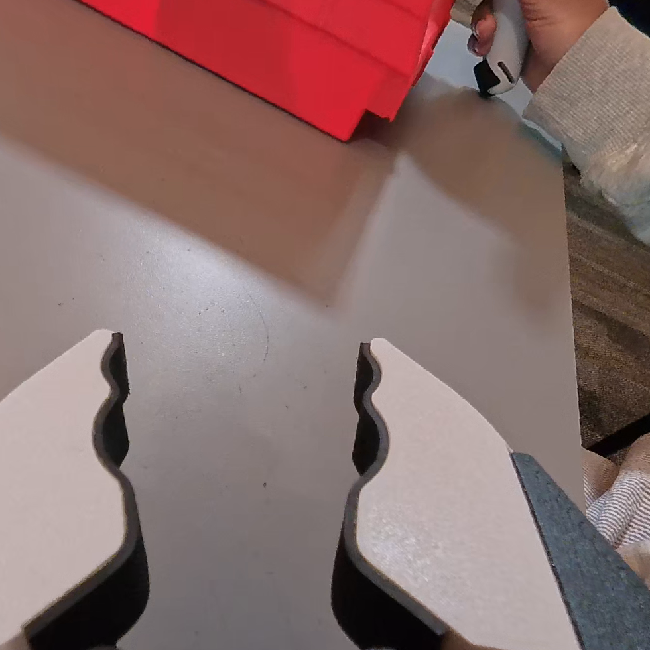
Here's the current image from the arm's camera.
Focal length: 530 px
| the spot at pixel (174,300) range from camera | 9 inches |
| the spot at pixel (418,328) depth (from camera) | 11 inches |
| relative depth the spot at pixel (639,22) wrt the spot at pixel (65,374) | 80 inches |
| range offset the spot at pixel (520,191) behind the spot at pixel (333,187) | 3 inches |
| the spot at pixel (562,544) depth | 3 inches |
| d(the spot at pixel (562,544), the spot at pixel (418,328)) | 8 inches |
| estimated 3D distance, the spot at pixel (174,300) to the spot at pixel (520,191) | 11 inches |
